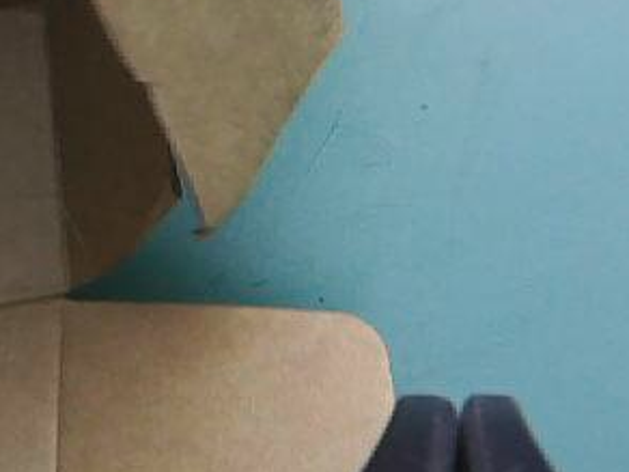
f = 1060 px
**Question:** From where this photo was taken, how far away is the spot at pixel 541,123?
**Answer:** approx. 41.9 cm

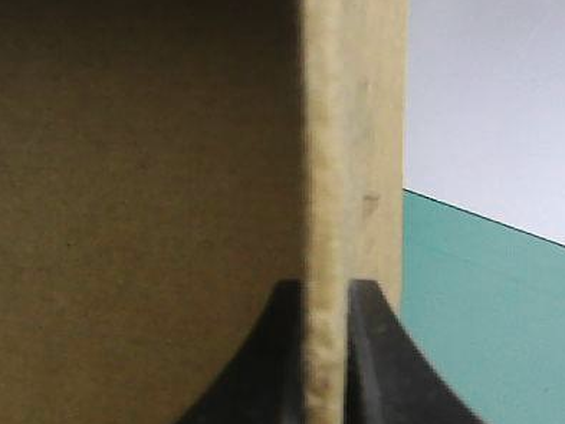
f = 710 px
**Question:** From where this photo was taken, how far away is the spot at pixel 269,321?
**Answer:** approx. 10.3 cm

